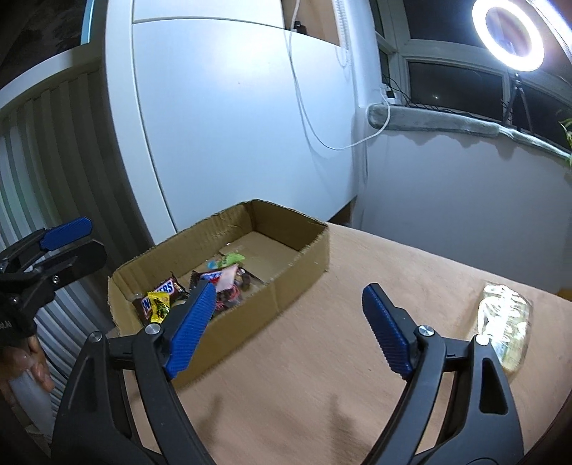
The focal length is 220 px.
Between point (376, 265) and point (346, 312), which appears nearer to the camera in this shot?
point (346, 312)

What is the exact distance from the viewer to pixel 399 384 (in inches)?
5.50

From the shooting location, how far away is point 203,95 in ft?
0.866

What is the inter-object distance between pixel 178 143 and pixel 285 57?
289 millimetres

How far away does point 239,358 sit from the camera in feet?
0.615

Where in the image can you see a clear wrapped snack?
[507, 318]

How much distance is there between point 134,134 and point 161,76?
0.088 meters

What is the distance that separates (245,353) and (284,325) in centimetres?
5.2

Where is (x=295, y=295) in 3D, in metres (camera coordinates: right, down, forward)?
(0.009, 0.077, 0.242)

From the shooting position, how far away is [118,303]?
0.191 m

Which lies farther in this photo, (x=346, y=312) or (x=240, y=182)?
(x=240, y=182)

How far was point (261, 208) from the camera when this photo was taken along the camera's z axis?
0.347m

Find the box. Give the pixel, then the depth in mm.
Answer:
[286,300], 231 mm

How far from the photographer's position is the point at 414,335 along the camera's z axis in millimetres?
65

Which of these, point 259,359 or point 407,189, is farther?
point 407,189

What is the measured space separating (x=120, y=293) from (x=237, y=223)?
21.4cm

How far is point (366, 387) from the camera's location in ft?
0.478

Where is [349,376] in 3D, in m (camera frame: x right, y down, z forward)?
(0.056, 0.134, 0.159)

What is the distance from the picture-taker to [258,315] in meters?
0.202
